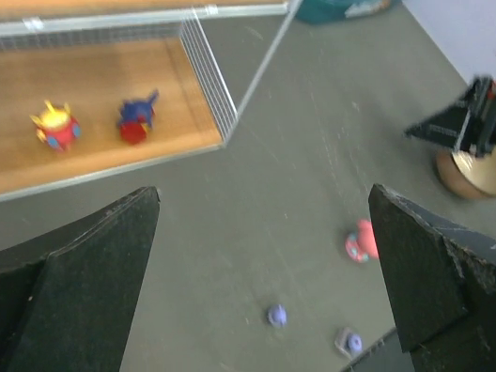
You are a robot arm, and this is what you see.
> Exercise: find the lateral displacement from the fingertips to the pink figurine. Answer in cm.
right by 13.1
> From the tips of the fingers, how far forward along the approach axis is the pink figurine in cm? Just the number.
13.2
